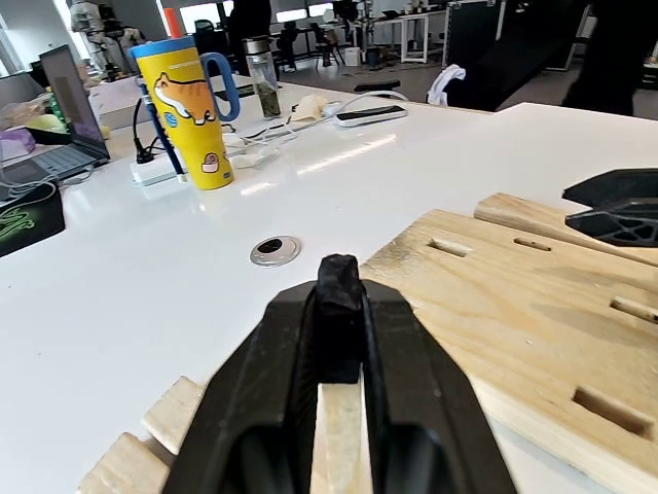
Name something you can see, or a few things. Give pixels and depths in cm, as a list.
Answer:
- wooden bar [339, 432]: 9.6 cm

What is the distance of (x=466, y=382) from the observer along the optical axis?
0.06 metres

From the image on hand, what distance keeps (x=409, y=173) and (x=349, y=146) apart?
14.2 centimetres

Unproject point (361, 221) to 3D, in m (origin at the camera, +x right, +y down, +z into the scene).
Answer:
(0.028, -0.051, 0.336)

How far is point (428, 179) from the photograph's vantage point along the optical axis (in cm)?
38.3

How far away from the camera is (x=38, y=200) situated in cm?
51.3

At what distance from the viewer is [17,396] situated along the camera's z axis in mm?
230

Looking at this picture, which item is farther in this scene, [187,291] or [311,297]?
[187,291]

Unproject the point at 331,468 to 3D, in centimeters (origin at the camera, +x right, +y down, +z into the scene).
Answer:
(-0.1, 6.6, 10.4)

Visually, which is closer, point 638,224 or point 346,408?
point 346,408

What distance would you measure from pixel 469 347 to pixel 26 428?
0.975 ft

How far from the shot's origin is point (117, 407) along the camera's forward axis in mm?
213

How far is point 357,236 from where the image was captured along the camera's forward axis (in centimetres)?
31.8

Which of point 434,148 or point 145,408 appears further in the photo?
point 434,148

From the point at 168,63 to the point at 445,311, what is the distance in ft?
1.35

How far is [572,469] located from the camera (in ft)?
0.49

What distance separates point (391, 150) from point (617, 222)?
0.34 m

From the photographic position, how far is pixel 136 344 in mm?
253
